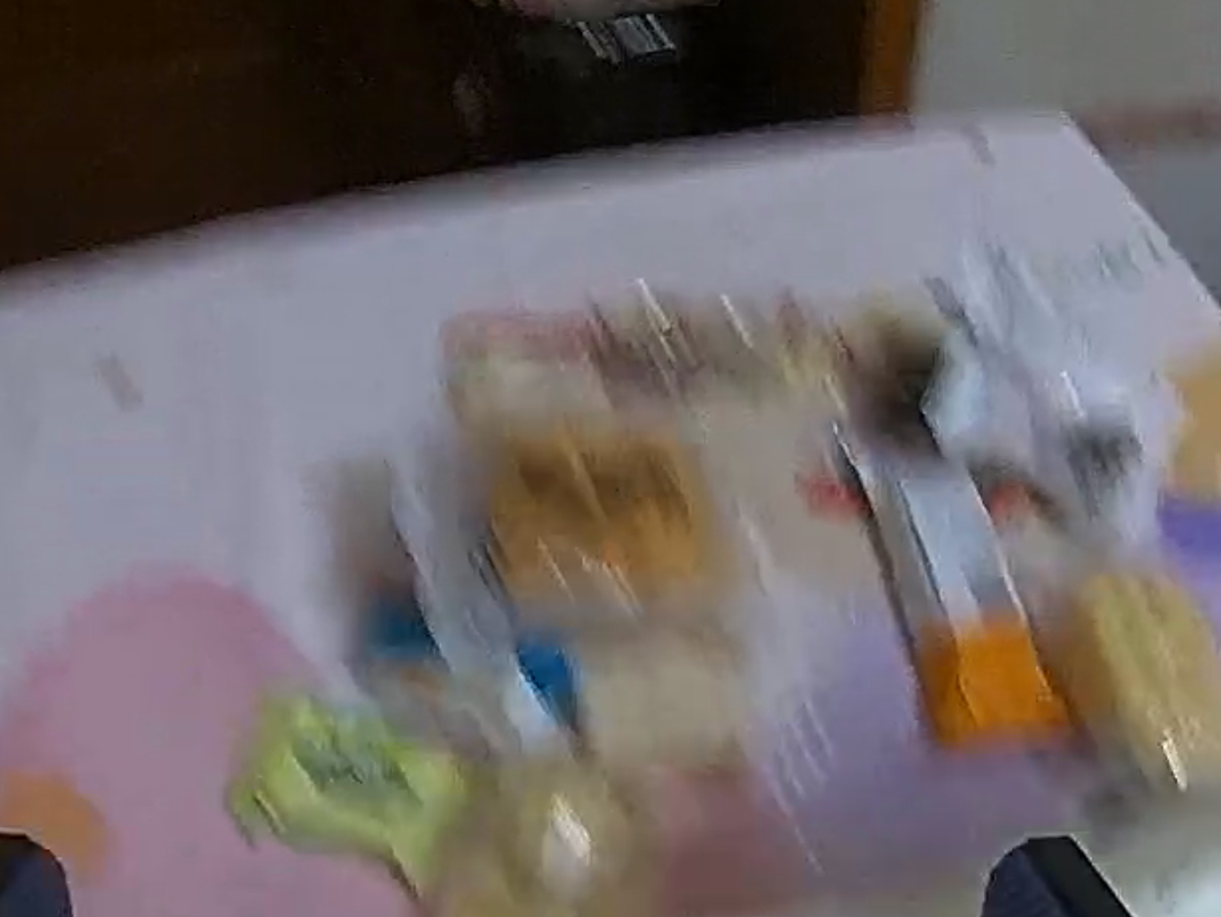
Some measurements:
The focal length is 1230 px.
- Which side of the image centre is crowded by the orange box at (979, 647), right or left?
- right
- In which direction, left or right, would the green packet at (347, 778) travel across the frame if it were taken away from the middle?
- left
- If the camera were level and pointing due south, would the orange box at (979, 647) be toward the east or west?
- west
